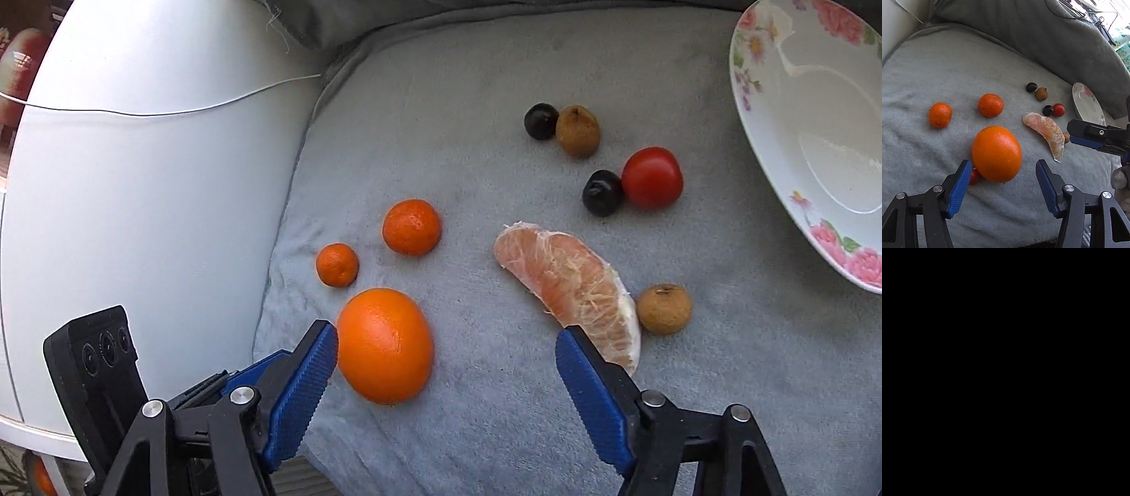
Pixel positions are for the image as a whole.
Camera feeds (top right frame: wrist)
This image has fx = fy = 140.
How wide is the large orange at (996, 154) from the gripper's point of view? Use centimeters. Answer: 6
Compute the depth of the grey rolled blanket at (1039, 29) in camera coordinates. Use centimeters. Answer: 25
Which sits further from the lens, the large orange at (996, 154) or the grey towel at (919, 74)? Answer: grey towel
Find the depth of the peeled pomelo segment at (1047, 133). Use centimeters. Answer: 24
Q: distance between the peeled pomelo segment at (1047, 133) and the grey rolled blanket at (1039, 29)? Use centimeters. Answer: 24
